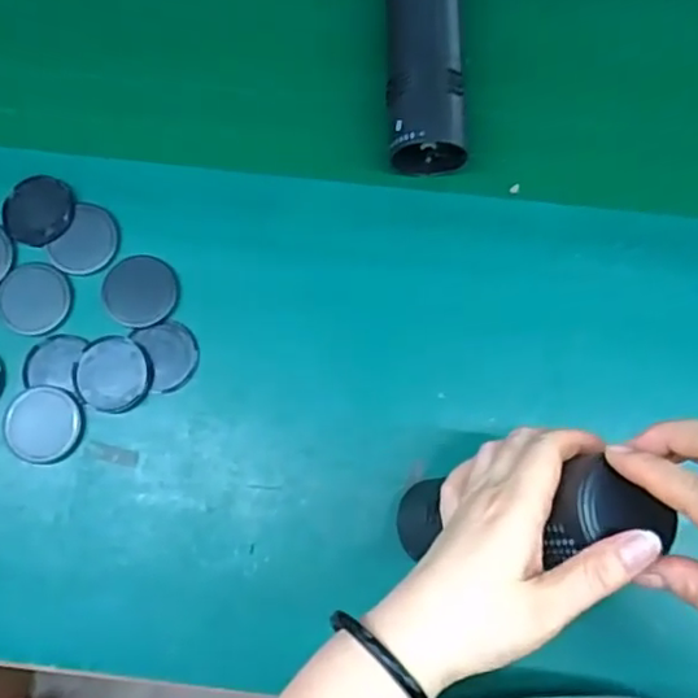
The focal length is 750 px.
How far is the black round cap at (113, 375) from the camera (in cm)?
50.6
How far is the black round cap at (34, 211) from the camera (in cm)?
52.8
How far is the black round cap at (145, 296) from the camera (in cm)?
51.6
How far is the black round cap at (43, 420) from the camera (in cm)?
50.2
